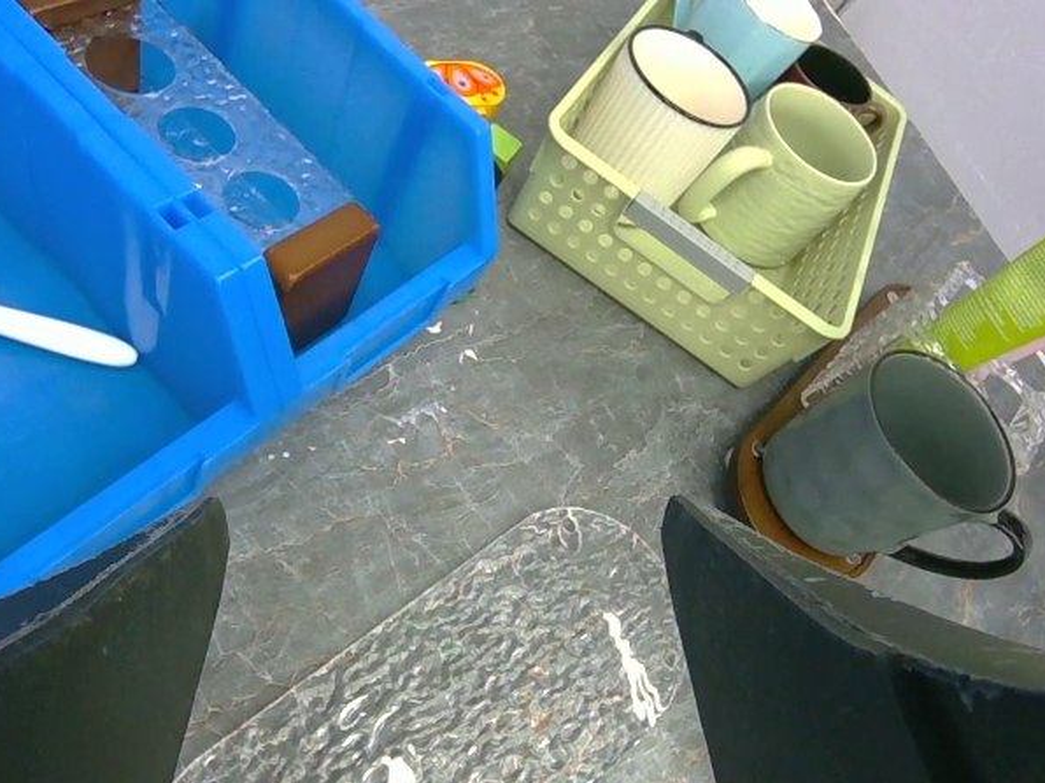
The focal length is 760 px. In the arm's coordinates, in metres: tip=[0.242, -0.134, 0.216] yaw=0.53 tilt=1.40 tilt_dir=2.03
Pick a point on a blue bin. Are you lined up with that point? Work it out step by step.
Blue bin: pixel (16, 202)
Spot straight below the gripper: (288, 691)
Gap right in the image ≈ -0.149 m
Gap up in the image ≈ 0.204 m
Image right, in the arm's axes = (cos(yaw), sin(yaw)) = (cos(0.53), sin(0.53)) = (0.863, 0.506)
Image up, in the arm's axes = (-sin(yaw), cos(yaw)) = (-0.506, 0.863)
Move = gap right × image right + gap up × image up = -0.149 × (0.863, 0.506) + 0.204 × (-0.506, 0.863) = (-0.232, 0.101) m
Goal = tip + move = (0.242, -0.134) + (-0.232, 0.101) = (0.010, -0.033) m
Length of the move = √((-0.232)² + 0.101²) = 0.253 m
Lined up (within 0.02 m)? 0.253 ≥ 0.02, so no
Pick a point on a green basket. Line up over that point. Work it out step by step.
Green basket: pixel (749, 316)
Spot straight below the gripper: (288, 691)
Gap right in the image ≈ 0.237 m
Gap up in the image ≈ 0.209 m
Image right, in the arm's axes = (cos(yaw), sin(yaw)) = (cos(0.53), sin(0.53)) = (0.863, 0.506)
Image up, in the arm's axes = (-sin(yaw), cos(yaw)) = (-0.506, 0.863)
Move = gap right × image right + gap up × image up = 0.237 × (0.863, 0.506) + 0.209 × (-0.506, 0.863) = (0.099, 0.300) m
Goal = tip + move = (0.242, -0.134) + (0.099, 0.300) = (0.341, 0.166) m
Length of the move = √(0.099² + 0.300²) = 0.316 m
Lined up to begin with (within 0.02 m)? 0.316 ≥ 0.02, so no
